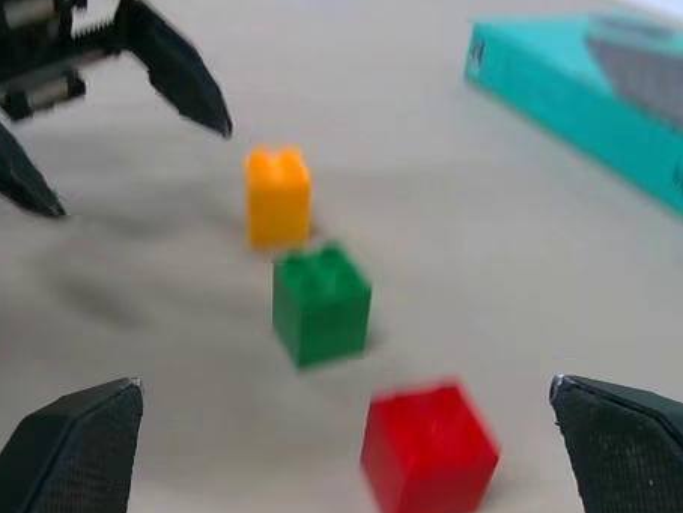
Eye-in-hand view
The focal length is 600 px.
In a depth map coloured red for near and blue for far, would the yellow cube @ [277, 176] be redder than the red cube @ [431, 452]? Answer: No.
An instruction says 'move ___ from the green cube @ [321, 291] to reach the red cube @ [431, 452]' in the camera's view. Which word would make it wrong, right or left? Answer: Left.
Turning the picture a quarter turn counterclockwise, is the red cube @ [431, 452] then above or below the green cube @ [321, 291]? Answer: Above.
